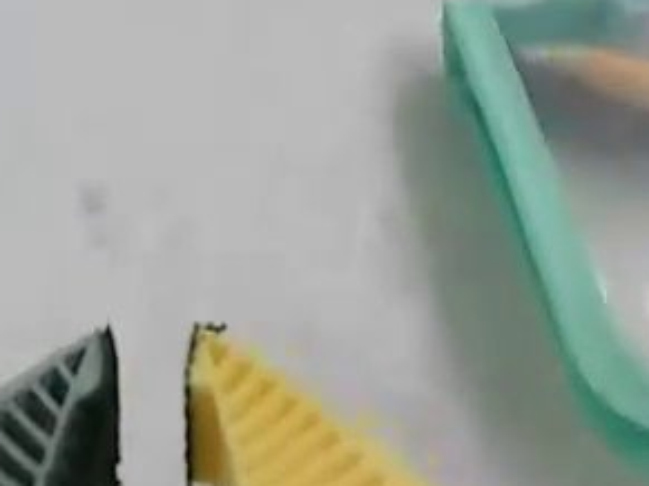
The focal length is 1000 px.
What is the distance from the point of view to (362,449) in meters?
0.111

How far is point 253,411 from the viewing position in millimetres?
117

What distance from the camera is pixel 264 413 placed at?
0.383 ft

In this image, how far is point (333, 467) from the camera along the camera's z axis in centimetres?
10.8

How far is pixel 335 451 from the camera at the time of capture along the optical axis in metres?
0.110

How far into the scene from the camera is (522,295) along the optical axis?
25.0cm

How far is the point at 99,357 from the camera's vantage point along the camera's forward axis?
12.5cm
